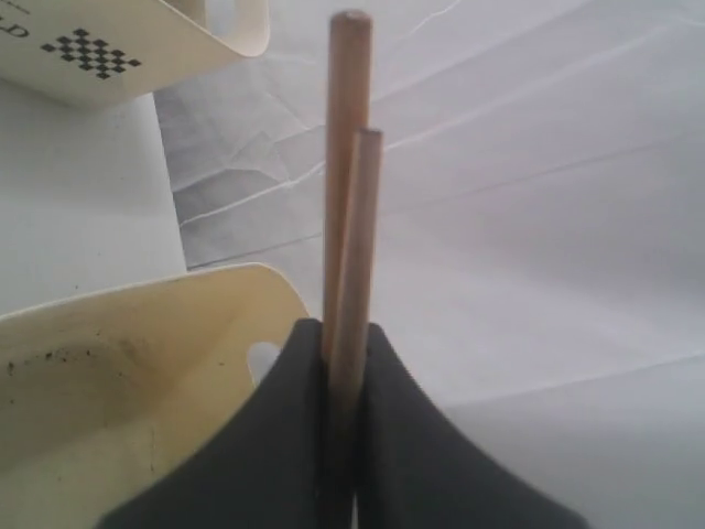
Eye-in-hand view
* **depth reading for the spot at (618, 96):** 43.6 centimetres
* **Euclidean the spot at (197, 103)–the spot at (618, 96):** 42.6 centimetres
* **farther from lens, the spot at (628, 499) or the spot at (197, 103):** the spot at (197, 103)
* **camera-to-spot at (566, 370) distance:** 42.4 centimetres
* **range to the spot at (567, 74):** 45.0 centimetres
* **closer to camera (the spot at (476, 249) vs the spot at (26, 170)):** the spot at (26, 170)
